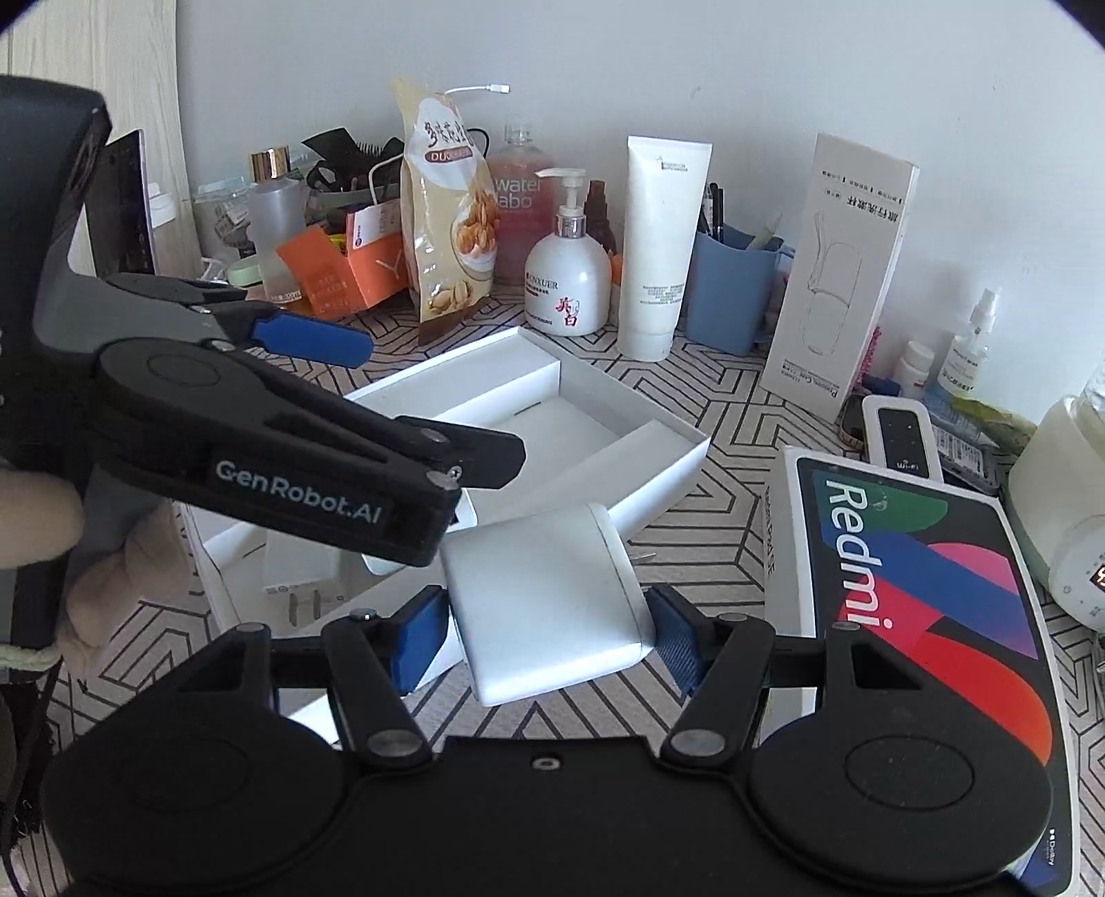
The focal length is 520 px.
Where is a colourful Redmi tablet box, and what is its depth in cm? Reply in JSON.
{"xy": [926, 608], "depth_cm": 19.0}
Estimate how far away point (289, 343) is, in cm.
20.3
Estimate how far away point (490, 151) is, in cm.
46.8
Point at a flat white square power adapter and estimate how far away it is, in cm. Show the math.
Pixel: (553, 608)
Endpoints: (456, 624), (636, 578)
Apparent size = sqrt((636 - 456)^2 + (624 - 578)^2) = 186 px
Physical size: about 4.9 cm
Depth = focal length * physical size / apparent size = 520 * 4.9 / 186 = 13.7 cm
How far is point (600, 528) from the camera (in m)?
0.14
